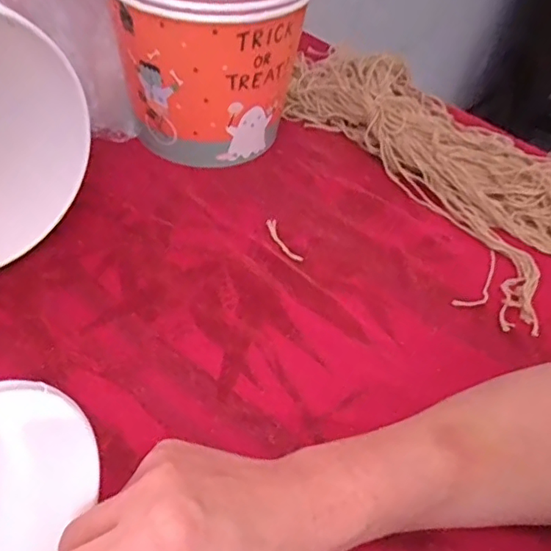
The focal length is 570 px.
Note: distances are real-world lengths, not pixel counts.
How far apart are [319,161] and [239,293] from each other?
0.172 m

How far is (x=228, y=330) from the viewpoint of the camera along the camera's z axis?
0.374m

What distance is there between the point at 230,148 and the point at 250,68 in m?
0.075

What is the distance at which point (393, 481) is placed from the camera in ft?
0.879

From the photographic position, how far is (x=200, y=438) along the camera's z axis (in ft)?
1.055

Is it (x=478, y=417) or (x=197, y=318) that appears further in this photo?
(x=197, y=318)

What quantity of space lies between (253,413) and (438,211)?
0.797ft

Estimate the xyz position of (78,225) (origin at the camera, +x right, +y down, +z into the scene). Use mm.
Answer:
(-146, -37, 421)

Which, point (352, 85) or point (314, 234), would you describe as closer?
point (314, 234)

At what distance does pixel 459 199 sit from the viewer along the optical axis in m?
0.478

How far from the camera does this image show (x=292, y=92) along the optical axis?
55.1cm

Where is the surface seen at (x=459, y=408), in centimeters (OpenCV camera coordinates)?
(9.5, 6.9, 29.5)

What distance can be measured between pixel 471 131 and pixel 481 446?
1.034ft

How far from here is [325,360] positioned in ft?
1.217

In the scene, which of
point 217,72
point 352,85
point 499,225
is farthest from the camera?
point 352,85

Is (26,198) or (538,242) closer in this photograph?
(26,198)

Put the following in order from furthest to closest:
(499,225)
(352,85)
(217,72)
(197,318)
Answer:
(352,85)
(499,225)
(217,72)
(197,318)

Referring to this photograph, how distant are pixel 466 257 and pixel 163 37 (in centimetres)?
27.3

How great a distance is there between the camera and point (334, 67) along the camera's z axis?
57.9cm

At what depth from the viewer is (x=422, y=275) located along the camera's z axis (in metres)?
0.431

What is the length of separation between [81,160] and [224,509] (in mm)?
261

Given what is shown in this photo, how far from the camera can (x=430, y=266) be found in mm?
436

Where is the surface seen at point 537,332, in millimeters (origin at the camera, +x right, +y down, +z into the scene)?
(181, 40, 401)
